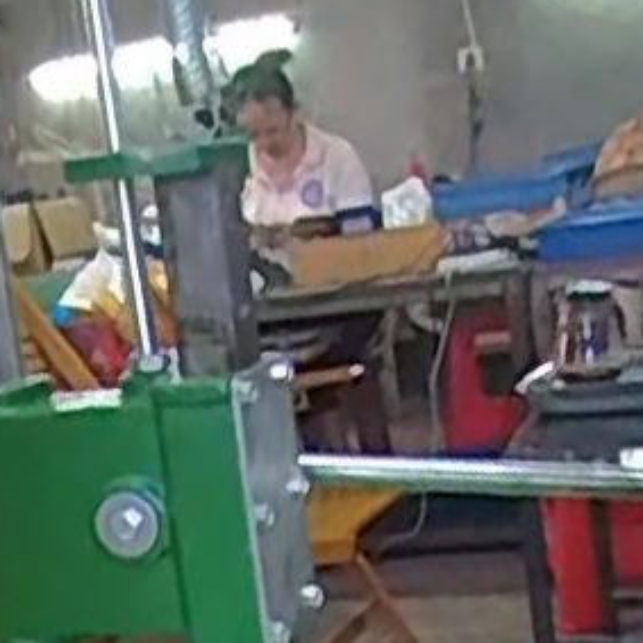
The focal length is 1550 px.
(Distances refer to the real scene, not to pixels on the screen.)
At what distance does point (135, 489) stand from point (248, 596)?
6.9 centimetres

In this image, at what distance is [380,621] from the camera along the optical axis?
2.485m

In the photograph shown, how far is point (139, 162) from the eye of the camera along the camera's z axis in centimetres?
64.5

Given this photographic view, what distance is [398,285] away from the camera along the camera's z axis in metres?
2.885

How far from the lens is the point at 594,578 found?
247.8 cm

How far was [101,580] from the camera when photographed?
0.701 meters

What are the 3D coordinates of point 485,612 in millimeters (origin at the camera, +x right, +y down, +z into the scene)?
(287, 512, 2739)

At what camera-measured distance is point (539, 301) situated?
271.7 cm

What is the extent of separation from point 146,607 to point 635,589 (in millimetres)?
1892

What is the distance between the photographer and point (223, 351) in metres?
0.679

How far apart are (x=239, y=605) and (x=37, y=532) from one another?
0.102m

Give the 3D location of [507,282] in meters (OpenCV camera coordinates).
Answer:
(0.321, -0.065, 2.739)

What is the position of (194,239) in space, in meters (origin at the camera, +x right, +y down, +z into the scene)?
(-0.055, -0.035, 0.676)

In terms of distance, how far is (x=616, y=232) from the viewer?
2.822 metres

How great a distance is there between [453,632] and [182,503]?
2146 millimetres

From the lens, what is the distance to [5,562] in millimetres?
719

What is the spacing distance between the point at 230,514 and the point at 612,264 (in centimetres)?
205.9

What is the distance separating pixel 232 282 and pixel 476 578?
218.2 centimetres
